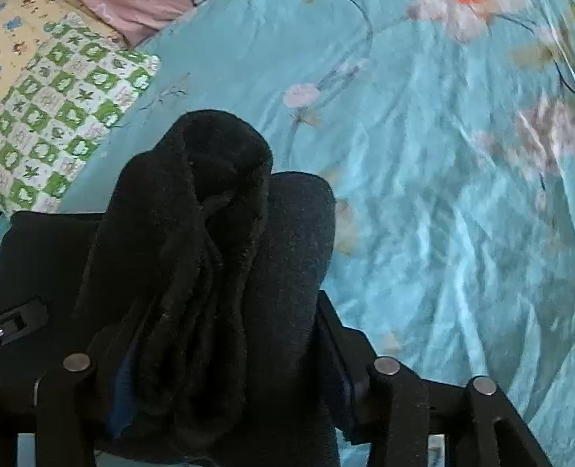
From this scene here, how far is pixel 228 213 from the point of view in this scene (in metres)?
0.11

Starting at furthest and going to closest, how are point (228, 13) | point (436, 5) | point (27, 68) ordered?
1. point (27, 68)
2. point (228, 13)
3. point (436, 5)

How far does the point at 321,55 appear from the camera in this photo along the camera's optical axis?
273 mm

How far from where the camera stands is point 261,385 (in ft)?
0.30

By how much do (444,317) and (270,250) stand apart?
0.08 metres

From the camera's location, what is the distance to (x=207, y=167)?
11.3 cm

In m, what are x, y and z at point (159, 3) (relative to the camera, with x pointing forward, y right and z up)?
(0.439, -0.190, 0.365)

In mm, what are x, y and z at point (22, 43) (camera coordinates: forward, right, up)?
(422, -463, 339)

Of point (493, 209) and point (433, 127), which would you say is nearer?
point (493, 209)

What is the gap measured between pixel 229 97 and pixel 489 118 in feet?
0.77

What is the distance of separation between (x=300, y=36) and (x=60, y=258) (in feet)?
0.93

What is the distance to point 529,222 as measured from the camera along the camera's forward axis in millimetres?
130

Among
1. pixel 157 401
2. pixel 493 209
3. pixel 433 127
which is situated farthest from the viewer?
pixel 433 127

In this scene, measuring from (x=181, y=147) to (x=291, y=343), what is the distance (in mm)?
71

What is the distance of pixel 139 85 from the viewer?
1.526 feet

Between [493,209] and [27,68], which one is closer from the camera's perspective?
[493,209]

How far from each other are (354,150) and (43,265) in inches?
8.60

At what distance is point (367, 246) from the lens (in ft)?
0.56

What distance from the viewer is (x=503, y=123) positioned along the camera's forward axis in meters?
0.16

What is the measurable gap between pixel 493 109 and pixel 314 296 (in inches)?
6.05

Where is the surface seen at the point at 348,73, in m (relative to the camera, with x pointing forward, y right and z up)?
(0.246, 0.050, 0.120)

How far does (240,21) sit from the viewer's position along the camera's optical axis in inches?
14.06

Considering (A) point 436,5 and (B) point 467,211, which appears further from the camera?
(A) point 436,5
